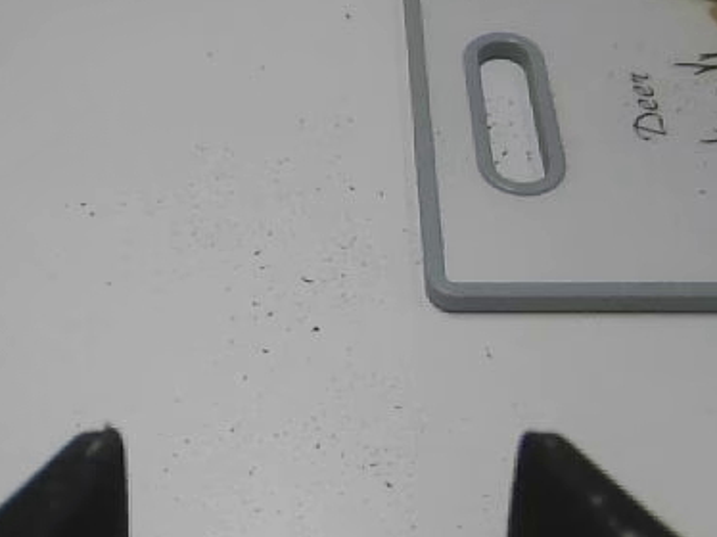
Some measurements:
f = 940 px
[request] Give me the depth of the board @ x=583, y=252.
Options: 41.3 cm | 111.2 cm | 67.7 cm | 182.6 cm
[reply] 41.3 cm
[request] camera to the spot at x=533, y=33 longer than camera to the spot at x=326, y=292?
Options: Yes | No
[reply] Yes
[request] Estimate the camera's range to the spot at x=516, y=121.
Options: 23.6 cm | 184.0 cm | 46.8 cm | 92.8 cm
[reply] 46.8 cm
[request] how far away is the spot at x=455, y=60 from the camera in this shot
Options: 49.1 cm | 24.7 cm
[reply] 49.1 cm
[request] Q: distance between the spot at x=516, y=121 and the board @ x=583, y=252?
Options: 13.2 cm | 8.8 cm
[reply] 8.8 cm
[request] Give me the range from the camera to the spot at x=487, y=152.
Options: 90.6 cm | 63.7 cm | 44.8 cm
[reply] 44.8 cm
